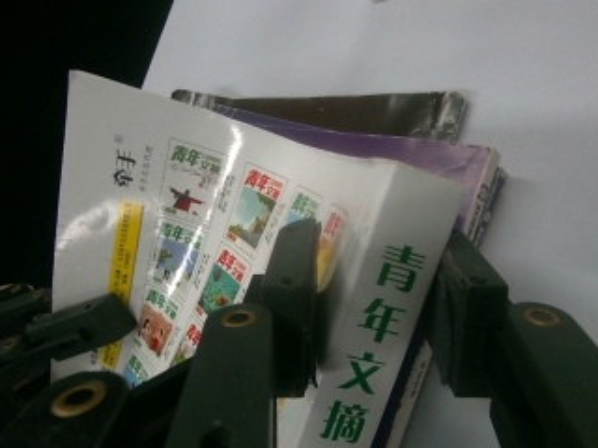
Point <266, 320> lies at roughly 69 millimeters from the camera.
Of point <572, 157> and point <122, 200>, the more remote from the camera is point <122, 200>.
Point <142, 266> and point <572, 157> are 179 millimeters apart.
Relative to the camera, point <66, 357> sits at a depth of 196 millimeters.
Point <565, 155> is at a depth of 123 millimeters.
Measured from the camera, point <142, 266> is 195 millimeters away.
The picture puts point <565, 45> at a depth of 131 millimeters.
